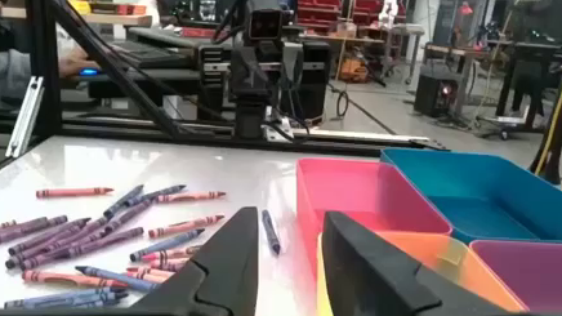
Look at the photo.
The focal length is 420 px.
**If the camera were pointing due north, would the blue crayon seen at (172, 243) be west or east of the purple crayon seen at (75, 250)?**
east

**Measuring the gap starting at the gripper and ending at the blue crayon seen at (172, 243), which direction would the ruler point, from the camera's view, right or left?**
left

